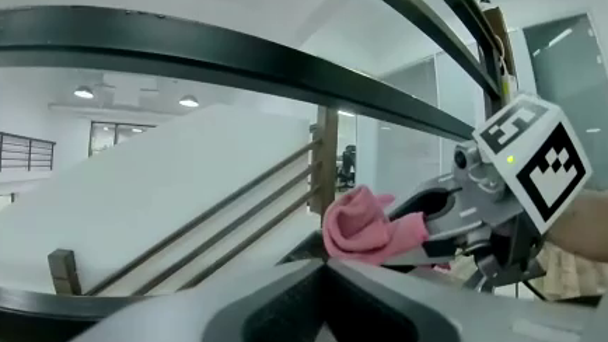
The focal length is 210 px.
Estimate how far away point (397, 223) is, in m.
0.168
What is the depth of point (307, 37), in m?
2.215
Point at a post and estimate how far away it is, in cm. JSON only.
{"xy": [325, 128], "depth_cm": 169.2}
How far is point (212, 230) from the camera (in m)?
1.265
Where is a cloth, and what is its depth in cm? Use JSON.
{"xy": [357, 229], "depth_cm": 17.5}
